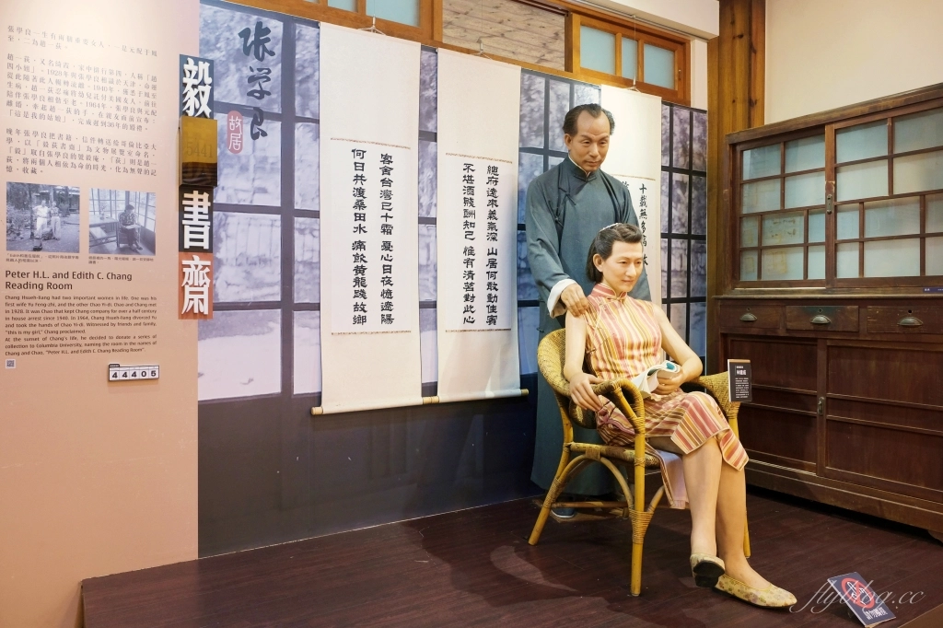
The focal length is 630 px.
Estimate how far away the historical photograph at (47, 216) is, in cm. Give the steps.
Edges: (6, 216), (79, 216)
Real size ≈ 21.6 cm
Apparent size = 79 − 6 = 73 px
Distance = focal length × real size ÷ apparent size = 630 × 21.6 ÷ 73 = 186.4 cm
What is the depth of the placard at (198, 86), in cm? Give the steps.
Edges: (196, 56), (196, 117)
Real size ≈ 19.7 cm
Apparent size = 117 − 56 = 61 px
Distance = focal length × real size ÷ apparent size = 630 × 19.7 ÷ 61 = 203.5 cm
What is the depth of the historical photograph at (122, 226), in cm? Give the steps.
Edges: (122, 190), (122, 254)
Real size ≈ 20.0 cm
Apparent size = 254 − 190 = 64 px
Distance = focal length × real size ÷ apparent size = 630 × 20.0 ÷ 64 = 196.9 cm
